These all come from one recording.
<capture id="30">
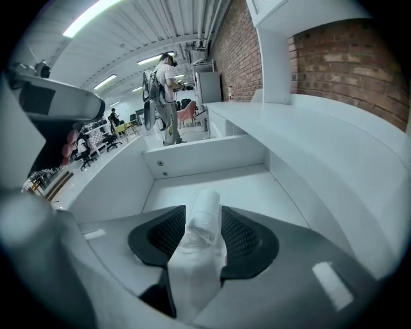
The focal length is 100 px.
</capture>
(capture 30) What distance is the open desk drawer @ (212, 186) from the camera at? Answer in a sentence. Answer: The image puts the open desk drawer @ (212, 186) at a depth of 0.193 metres.
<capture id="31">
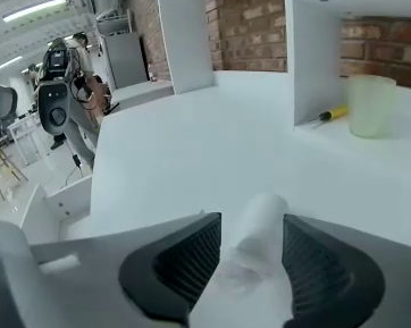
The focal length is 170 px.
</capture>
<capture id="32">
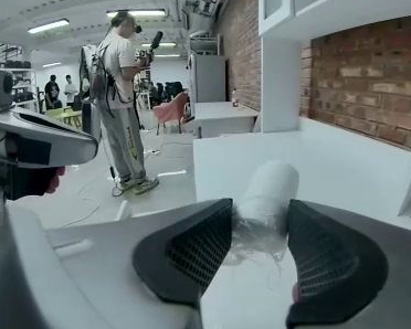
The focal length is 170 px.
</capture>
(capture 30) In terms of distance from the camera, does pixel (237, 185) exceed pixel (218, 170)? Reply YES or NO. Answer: NO
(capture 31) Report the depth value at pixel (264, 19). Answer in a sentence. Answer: From the lens, pixel (264, 19) is about 0.503 metres away.
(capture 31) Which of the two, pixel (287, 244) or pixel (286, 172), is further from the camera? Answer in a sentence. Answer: Seen from the camera, of pixel (287, 244) and pixel (286, 172) the further one is pixel (286, 172).
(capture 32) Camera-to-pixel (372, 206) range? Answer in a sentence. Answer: The camera sees pixel (372, 206) at a depth of 0.262 metres.
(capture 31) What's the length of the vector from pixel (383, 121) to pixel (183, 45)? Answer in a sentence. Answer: Measured in 3D, the distance from pixel (383, 121) to pixel (183, 45) is 0.870 metres.
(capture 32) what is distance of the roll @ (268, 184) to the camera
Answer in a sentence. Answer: The roll @ (268, 184) has a depth from the camera of 0.110 metres.
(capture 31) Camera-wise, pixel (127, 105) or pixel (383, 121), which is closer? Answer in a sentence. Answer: In the depth comparison of pixel (127, 105) and pixel (383, 121), the closer one is pixel (383, 121).
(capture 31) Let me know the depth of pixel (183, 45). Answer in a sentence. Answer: The estimated depth of pixel (183, 45) from the camera is 0.743 metres.
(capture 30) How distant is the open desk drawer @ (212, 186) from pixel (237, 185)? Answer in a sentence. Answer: The estimated distance from the open desk drawer @ (212, 186) to pixel (237, 185) is 0.050 metres.
